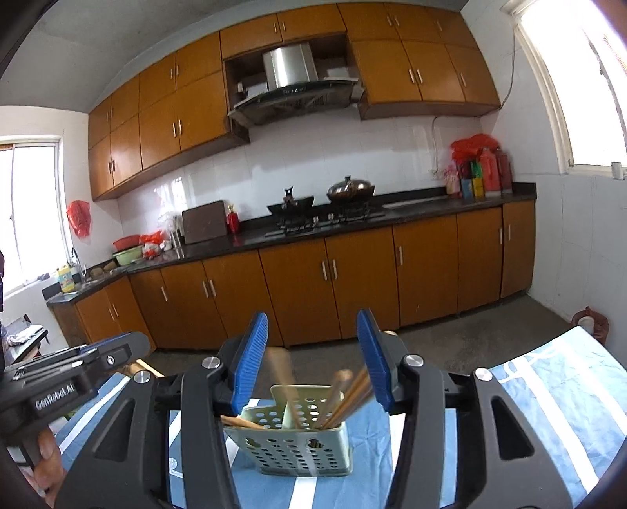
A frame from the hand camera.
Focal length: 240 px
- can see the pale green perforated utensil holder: 1
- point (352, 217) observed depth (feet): 4.6
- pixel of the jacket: no jacket visible
